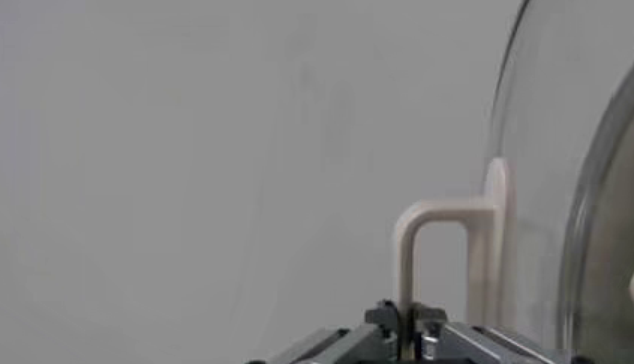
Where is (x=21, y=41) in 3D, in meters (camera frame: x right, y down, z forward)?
(-0.308, -0.148, 0.561)

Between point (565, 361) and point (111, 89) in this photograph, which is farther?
point (111, 89)

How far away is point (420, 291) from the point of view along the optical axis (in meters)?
0.51

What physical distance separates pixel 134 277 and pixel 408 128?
33.1 cm

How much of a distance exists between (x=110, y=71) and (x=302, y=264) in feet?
0.94

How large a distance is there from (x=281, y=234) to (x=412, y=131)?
0.574 feet

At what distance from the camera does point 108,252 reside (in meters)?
0.55

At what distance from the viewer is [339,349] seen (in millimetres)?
171

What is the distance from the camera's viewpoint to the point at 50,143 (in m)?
0.56

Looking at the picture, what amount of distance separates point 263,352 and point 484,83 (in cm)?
36.7

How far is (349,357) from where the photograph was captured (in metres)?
0.17

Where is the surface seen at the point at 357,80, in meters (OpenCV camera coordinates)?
(0.043, -0.106, 0.514)

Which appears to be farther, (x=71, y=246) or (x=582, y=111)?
(x=71, y=246)

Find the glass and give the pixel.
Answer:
[598,128]

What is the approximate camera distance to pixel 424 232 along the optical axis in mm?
507

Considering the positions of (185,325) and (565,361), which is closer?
(565,361)

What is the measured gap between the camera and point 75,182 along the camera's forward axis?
0.55 meters

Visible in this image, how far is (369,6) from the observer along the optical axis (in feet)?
1.68
